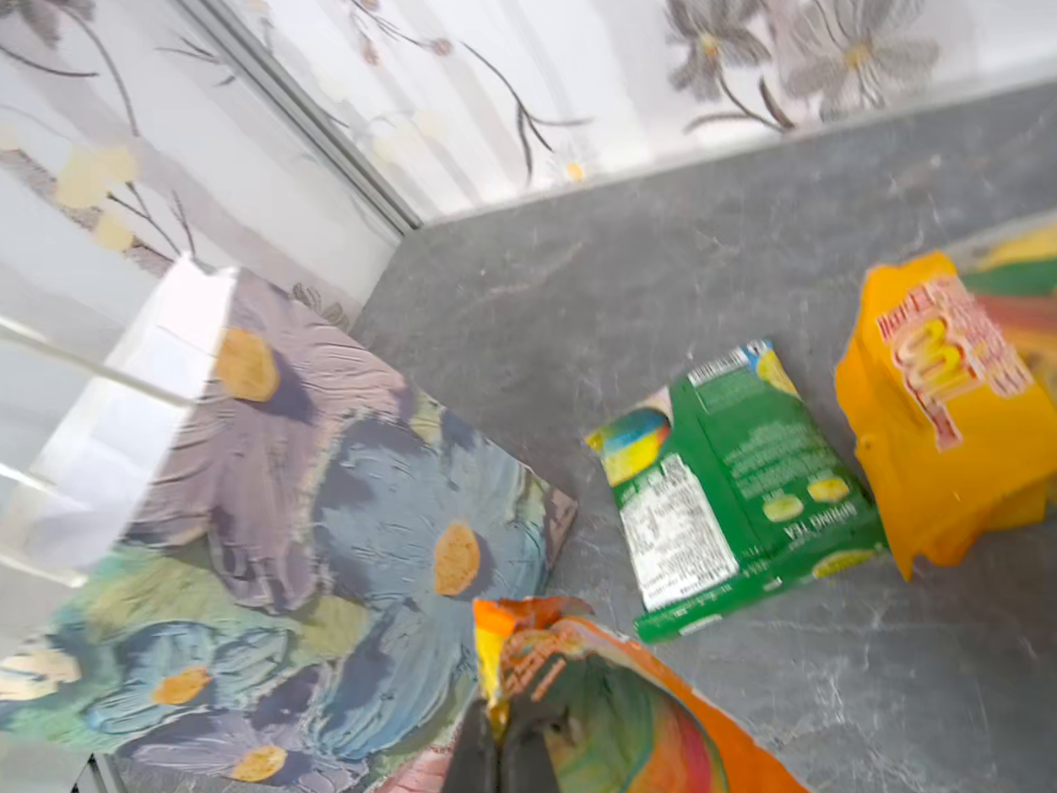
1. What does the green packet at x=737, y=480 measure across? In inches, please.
About 4.7 in.
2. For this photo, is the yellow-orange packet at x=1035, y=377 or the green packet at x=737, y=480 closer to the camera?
The yellow-orange packet.
